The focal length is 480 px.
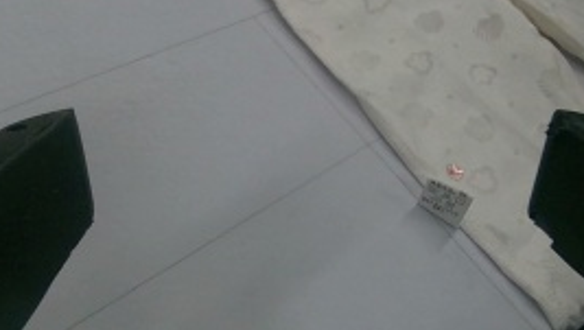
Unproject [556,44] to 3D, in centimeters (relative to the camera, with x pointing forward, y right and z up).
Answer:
(28.9, 15.8, 7.2)

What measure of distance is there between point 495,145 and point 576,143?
0.164 metres

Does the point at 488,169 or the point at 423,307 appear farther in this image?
the point at 488,169

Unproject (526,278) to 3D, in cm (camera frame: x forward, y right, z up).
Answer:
(19.9, 9.7, -4.7)

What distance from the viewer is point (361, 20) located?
0.258m

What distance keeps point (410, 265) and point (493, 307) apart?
0.121ft

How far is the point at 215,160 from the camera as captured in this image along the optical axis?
199 millimetres

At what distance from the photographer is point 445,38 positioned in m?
0.266

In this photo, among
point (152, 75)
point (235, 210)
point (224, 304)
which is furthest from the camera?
point (152, 75)

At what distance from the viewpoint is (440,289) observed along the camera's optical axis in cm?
19.1

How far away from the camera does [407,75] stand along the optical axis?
0.806 feet

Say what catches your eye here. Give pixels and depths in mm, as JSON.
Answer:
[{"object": "small sewn-in label", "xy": [445, 202], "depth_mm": 199}]

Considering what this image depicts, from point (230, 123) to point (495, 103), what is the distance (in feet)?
0.457

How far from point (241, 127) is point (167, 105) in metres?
0.034

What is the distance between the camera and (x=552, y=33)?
28.3 cm

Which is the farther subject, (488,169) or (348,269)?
(488,169)

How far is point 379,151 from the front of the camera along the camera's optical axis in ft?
0.724

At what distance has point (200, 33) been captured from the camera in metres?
0.234
